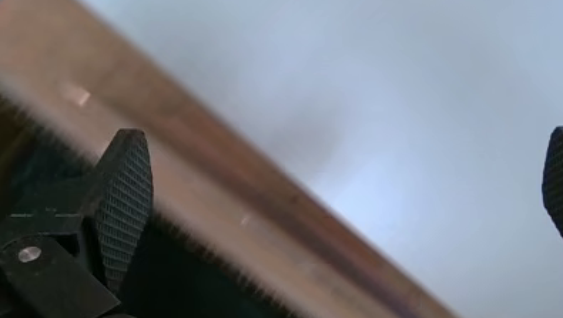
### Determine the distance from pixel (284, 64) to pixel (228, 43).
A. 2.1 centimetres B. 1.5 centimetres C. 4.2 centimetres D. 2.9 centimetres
C

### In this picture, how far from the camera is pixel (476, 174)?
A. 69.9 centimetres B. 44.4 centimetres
B

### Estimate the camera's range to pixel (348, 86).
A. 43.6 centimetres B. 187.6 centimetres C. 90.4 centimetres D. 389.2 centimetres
A

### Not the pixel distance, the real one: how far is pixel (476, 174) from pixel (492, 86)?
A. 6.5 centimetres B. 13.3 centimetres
A

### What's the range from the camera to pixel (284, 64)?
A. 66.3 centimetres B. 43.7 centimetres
B

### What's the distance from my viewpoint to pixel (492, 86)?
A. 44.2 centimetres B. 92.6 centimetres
A

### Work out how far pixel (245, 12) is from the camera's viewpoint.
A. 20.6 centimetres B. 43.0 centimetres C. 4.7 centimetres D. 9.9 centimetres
B

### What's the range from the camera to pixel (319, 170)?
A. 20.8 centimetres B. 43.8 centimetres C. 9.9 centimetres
B

